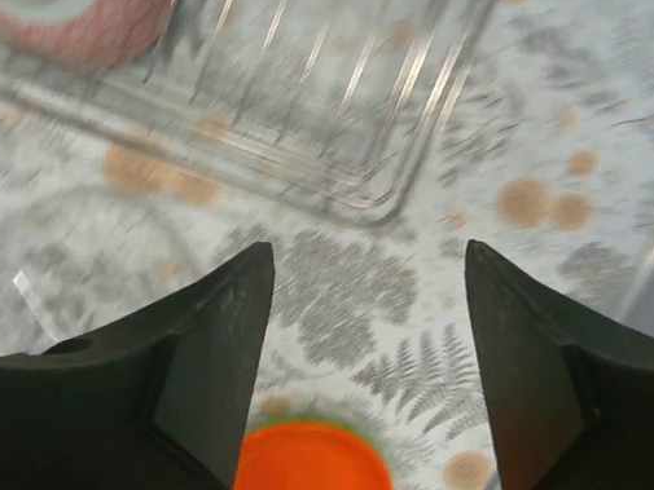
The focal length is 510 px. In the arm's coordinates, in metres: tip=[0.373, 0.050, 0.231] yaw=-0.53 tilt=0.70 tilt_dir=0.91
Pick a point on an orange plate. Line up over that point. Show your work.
Orange plate: pixel (290, 455)
Spot straight below the gripper: (337, 158)
Offset right in the image ~ -0.040 m
Offset up in the image ~ -0.236 m
Image right, in the arm's axes = (cos(yaw), sin(yaw)) = (cos(-0.53), sin(-0.53)) = (0.863, -0.506)
Image up, in the arm's axes = (-sin(yaw), cos(yaw)) = (0.506, 0.863)
Move = offset right * image right + offset up * image up = -0.040 * (0.863, -0.506) + (-0.236) * (0.506, 0.863) = (-0.154, -0.183) m
New position = tip + move = (0.373, 0.050) + (-0.154, -0.183) = (0.219, -0.133) m
Distance to move = sqrt((-0.154)**2 + (-0.183)**2) = 0.239 m
Already lined up (within 0.02 m)? 0.239 >= 0.02, so no
